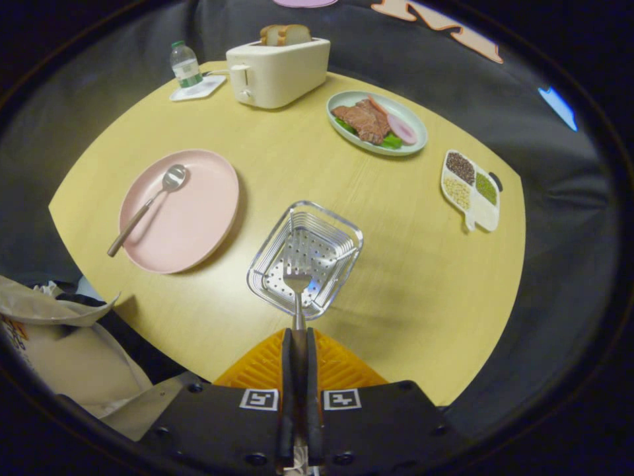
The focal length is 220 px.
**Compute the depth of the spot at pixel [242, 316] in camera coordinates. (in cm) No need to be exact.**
27 cm

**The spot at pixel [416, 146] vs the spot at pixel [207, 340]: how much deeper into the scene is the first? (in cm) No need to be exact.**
10 cm

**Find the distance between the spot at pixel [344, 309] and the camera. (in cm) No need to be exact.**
29 cm

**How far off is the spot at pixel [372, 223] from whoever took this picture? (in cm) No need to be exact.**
32 cm

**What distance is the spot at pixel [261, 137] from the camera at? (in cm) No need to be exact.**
35 cm

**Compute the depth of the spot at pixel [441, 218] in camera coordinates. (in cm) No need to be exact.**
34 cm

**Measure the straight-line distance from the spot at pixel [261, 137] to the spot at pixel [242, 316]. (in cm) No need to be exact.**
34 cm

